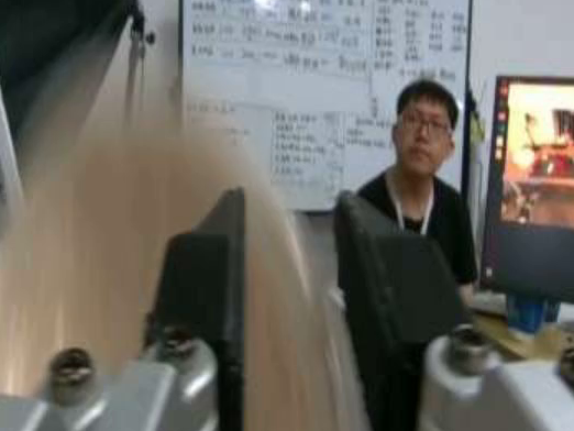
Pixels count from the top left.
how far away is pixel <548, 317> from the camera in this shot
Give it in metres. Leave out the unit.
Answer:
1.449
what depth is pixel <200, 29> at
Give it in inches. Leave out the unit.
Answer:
92.4
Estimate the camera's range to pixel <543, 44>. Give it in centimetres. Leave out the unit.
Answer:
288.6
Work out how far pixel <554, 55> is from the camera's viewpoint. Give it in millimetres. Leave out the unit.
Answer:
2907
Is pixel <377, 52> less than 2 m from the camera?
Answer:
no
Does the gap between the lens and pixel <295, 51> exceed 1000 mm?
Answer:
yes
